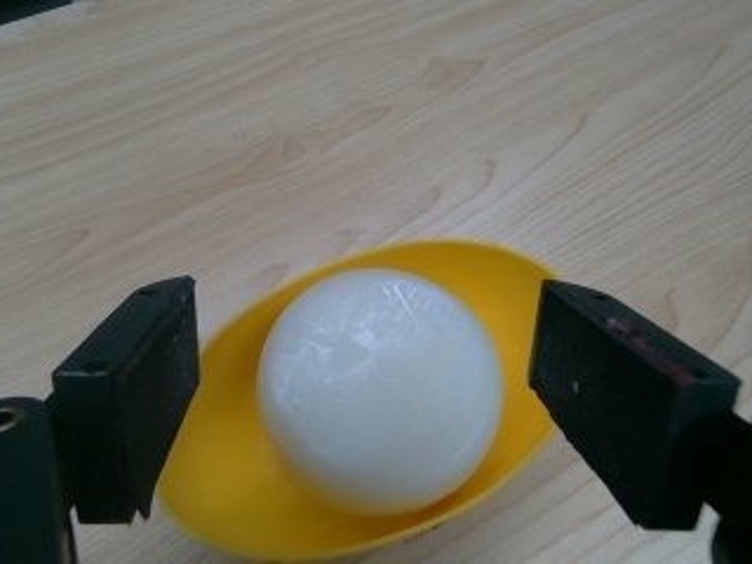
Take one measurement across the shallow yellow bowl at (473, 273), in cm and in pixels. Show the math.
True span ≈ 7.5 cm
Edges: (318, 269), (404, 535)
Apparent span = sqrt((404 - 318)^2 + (535 - 269)^2) = 280 px
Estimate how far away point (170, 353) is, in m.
0.08
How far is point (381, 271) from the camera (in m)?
0.15
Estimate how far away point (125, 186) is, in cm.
24.3
